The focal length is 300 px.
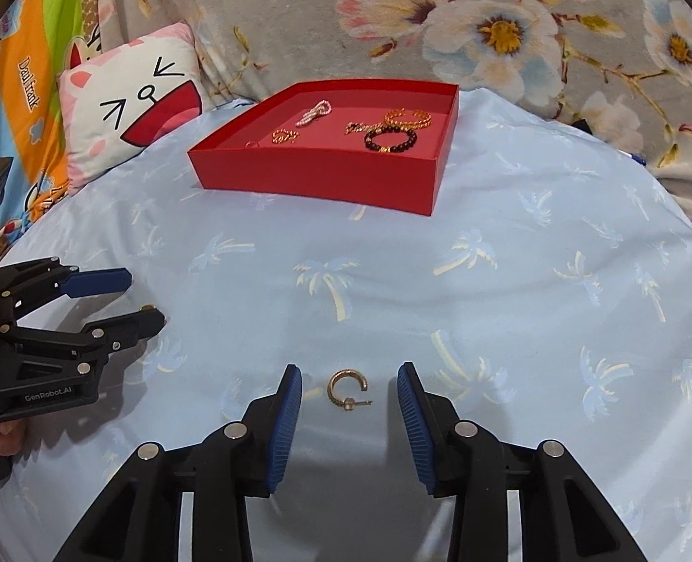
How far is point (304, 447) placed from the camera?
0.110 metres

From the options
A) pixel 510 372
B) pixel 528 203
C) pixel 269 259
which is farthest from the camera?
pixel 528 203

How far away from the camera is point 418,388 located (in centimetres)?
9.7

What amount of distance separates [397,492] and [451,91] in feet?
1.377

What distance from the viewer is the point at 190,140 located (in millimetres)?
436

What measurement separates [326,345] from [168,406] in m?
0.090

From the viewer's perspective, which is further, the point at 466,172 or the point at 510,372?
the point at 466,172

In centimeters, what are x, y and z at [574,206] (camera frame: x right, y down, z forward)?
(21.8, -7.6, 22.0)

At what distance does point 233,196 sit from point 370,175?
5.42 inches

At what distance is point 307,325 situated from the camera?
0.155 meters

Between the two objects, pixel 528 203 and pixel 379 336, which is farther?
pixel 528 203

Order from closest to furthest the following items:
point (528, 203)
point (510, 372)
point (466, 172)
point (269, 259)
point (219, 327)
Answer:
point (510, 372) → point (219, 327) → point (269, 259) → point (528, 203) → point (466, 172)

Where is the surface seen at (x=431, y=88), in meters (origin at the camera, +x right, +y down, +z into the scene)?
(0.112, -0.258, 0.329)

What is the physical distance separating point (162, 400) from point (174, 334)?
0.043 metres

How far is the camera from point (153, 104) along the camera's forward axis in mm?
433

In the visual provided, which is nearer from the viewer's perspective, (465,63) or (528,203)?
(528,203)

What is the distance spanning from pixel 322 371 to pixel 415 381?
50 millimetres

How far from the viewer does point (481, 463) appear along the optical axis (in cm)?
5.8

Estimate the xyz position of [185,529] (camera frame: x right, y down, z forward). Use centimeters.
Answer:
(-7.0, 10.5, 8.1)

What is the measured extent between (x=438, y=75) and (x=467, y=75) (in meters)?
0.048

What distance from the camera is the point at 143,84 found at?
1.334ft

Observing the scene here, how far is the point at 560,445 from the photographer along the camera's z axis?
5.8 centimetres

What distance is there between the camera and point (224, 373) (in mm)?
137
